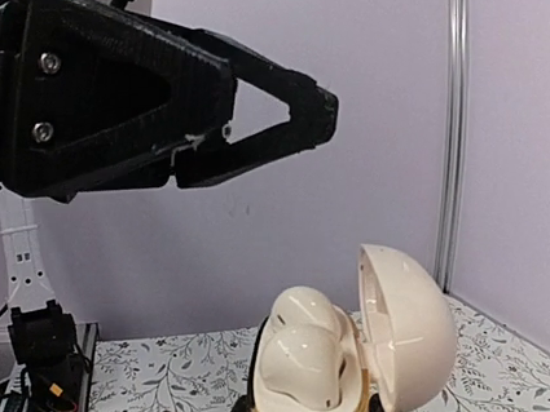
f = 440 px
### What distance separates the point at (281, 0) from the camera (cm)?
72.0cm

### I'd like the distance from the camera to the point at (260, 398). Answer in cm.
7.1cm

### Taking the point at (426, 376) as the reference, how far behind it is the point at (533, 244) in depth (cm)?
61.0cm

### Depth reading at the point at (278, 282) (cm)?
83.4cm

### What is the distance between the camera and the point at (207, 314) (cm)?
80.5cm

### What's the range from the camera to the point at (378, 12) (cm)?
77.6cm

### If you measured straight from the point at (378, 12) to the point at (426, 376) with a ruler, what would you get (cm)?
82.9cm

